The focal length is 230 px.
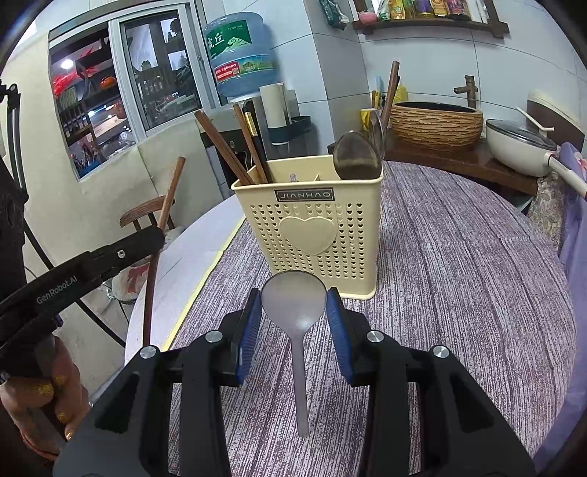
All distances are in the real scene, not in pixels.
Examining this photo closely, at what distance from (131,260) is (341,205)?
166 millimetres

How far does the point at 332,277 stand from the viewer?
9.98 inches

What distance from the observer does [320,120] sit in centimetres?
85.4

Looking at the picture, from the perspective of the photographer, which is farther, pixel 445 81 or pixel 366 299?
pixel 445 81

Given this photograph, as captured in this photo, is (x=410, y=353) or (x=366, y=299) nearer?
(x=410, y=353)

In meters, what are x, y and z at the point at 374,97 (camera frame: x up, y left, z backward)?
(0.692, -0.401, -0.918)

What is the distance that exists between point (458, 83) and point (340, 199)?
3.468 ft

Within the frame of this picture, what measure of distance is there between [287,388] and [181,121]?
1.073 m

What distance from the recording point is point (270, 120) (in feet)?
2.438

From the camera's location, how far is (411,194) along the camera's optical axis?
42.2 centimetres

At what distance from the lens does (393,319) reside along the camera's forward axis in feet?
0.737

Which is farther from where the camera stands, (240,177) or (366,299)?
(366,299)

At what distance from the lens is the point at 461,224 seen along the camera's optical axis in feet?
1.037

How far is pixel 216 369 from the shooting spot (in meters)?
0.063

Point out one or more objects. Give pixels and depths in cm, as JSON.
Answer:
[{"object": "pale grey spoon", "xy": [295, 304], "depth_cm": 12.6}, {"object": "tabletop", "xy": [458, 293], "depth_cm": 22.2}, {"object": "wooden chopstick", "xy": [166, 211], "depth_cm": 15.6}, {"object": "cream utensil basket", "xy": [312, 235], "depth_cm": 21.7}]

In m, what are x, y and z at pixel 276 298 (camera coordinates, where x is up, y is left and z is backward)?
(-0.036, 0.010, -0.129)

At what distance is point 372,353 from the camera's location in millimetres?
68

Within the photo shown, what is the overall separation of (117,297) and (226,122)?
0.762 meters
